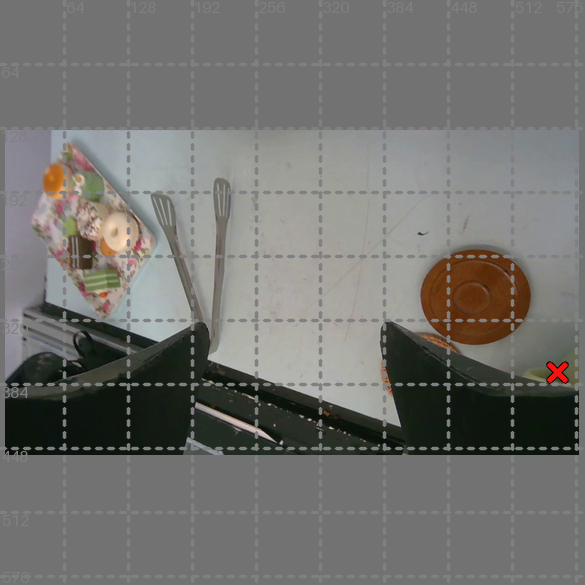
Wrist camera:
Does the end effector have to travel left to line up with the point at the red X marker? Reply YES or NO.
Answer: NO
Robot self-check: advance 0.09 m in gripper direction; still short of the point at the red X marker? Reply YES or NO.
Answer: NO
